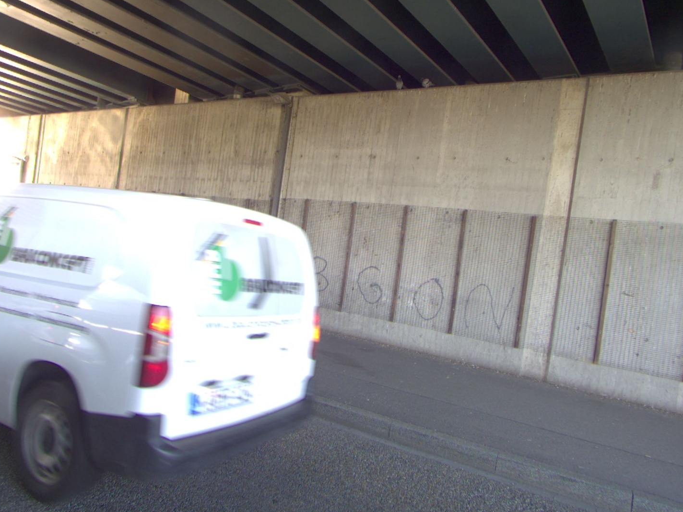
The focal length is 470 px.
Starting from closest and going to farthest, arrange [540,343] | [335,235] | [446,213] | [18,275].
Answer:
[18,275] < [540,343] < [446,213] < [335,235]

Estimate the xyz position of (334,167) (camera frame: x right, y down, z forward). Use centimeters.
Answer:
(-14, -167, 929)

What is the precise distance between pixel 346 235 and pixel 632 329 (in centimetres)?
481

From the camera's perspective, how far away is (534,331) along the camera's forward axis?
24.2ft

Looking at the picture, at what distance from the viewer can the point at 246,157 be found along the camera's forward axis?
34.1ft

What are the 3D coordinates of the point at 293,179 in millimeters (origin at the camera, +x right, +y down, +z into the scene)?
(-990, -1519, 9740)

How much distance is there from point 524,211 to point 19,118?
1602 cm

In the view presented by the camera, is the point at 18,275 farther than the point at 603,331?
No

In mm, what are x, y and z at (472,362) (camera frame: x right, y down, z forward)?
(2120, 1666, 7704)

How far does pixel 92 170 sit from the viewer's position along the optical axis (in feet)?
43.2

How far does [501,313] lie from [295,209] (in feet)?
14.6

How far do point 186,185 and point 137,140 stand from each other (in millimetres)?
2297

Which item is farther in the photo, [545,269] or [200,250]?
[545,269]

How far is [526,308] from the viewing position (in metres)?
7.38

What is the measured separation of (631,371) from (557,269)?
1669mm

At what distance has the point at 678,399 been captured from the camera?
6397 mm

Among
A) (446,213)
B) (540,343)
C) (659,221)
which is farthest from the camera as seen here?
(446,213)

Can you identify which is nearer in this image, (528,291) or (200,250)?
(200,250)

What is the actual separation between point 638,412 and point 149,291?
646cm

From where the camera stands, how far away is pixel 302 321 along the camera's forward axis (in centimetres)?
331

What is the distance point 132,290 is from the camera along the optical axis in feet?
8.00

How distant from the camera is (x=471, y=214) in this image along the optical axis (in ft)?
26.0

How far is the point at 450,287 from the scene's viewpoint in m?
8.01
